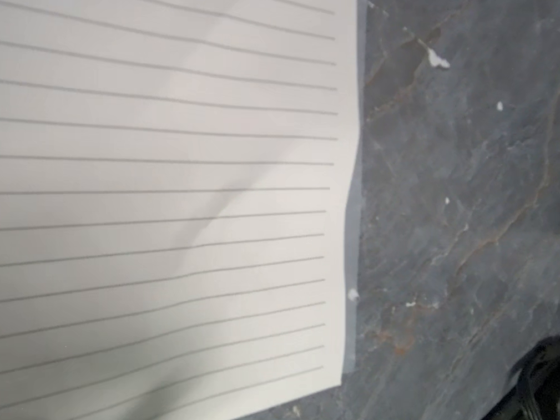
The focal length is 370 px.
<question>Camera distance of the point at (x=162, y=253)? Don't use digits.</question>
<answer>eleven centimetres</answer>
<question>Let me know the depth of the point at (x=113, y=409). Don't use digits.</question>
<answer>ten centimetres</answer>
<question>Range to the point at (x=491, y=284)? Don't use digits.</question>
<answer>twenty-four centimetres</answer>
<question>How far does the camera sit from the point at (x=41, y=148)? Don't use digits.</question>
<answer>nine centimetres</answer>
